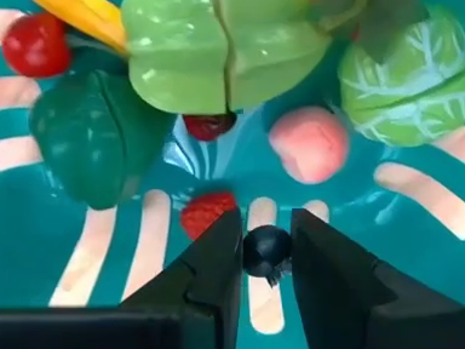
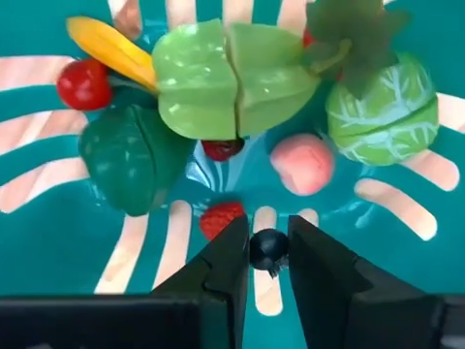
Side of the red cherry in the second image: left.
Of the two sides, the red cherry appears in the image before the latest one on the left.
